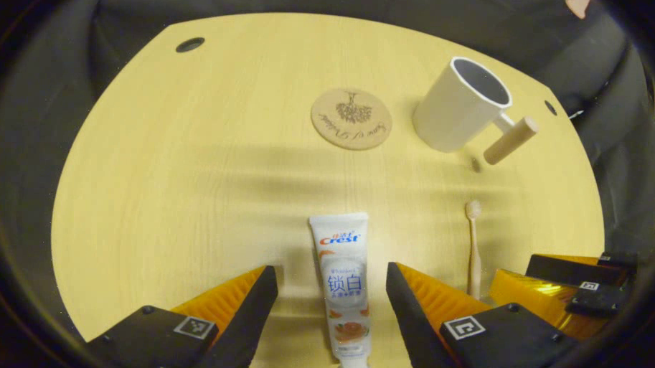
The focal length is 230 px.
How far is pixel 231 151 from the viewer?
193 mm

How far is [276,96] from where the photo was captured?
218mm

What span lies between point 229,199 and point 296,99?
13.0cm

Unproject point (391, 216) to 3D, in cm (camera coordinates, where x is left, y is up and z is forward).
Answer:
(-5.5, -3.3, 19.1)

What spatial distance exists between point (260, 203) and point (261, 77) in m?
0.16

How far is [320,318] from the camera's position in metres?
0.16

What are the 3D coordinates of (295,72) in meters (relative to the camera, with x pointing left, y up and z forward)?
(0.037, 0.145, 0.235)

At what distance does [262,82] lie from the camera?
0.735ft

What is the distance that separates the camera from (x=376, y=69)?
0.832ft

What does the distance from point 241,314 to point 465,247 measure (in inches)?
7.81

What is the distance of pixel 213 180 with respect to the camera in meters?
0.18

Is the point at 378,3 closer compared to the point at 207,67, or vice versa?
the point at 207,67

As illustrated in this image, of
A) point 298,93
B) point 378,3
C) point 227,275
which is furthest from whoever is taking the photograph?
point 378,3

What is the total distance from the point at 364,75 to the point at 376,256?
22.6cm

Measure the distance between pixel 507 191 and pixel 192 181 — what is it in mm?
333

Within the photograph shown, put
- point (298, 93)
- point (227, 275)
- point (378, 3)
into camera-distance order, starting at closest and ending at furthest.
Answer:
point (227, 275) < point (298, 93) < point (378, 3)

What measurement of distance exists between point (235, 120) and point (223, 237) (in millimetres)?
124

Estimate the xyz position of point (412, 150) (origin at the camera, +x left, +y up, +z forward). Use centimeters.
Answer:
(-8.4, 3.7, 21.3)

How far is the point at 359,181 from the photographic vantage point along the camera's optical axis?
199mm

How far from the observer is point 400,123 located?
22.3 centimetres

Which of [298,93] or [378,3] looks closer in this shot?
[298,93]

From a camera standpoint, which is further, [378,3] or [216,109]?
[378,3]

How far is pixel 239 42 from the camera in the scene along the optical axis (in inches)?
10.03
